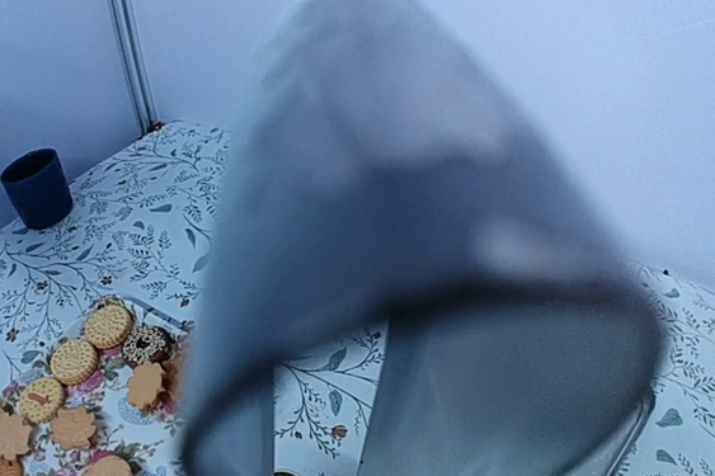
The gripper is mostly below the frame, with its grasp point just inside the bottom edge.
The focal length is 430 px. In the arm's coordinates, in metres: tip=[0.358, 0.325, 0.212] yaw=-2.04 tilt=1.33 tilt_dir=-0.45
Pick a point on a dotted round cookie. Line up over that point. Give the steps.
Dotted round cookie: at (73, 363)
Spot straight below the gripper: below the image
Gap right in the image ≈ -0.229 m
Gap up in the image ≈ 0.158 m
Image right, in the arm's axes = (cos(yaw), sin(yaw)) = (cos(-2.04), sin(-2.04)) = (-0.452, -0.892)
Image up, in the arm's axes = (-sin(yaw), cos(yaw)) = (0.892, -0.452)
Move = gap right · image right + gap up · image up = -0.229 · (-0.452, -0.892) + 0.158 · (0.892, -0.452) = (0.244, 0.133) m
Goal = tip + move = (0.358, 0.325) + (0.244, 0.133) = (0.602, 0.458) m
Length of the move = √(0.244² + 0.133²) = 0.278 m
Lined up before the move (within 0.02 m)? 0.278 ≥ 0.02, so no
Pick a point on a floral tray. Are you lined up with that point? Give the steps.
Floral tray: at (140, 437)
Spot straight below the gripper: below the image
Gap right in the image ≈ -0.149 m
Gap up in the image ≈ 0.098 m
Image right, in the arm's axes = (cos(yaw), sin(yaw)) = (cos(-2.04), sin(-2.04)) = (-0.452, -0.892)
Image up, in the arm's axes = (-sin(yaw), cos(yaw)) = (0.892, -0.452)
Move = gap right · image right + gap up · image up = -0.149 · (-0.452, -0.892) + 0.098 · (0.892, -0.452) = (0.155, 0.089) m
Goal = tip + move = (0.358, 0.325) + (0.155, 0.089) = (0.513, 0.414) m
Length of the move = √(0.155² + 0.089²) = 0.179 m
Lined up (within 0.02 m)? 0.179 ≥ 0.02, so no
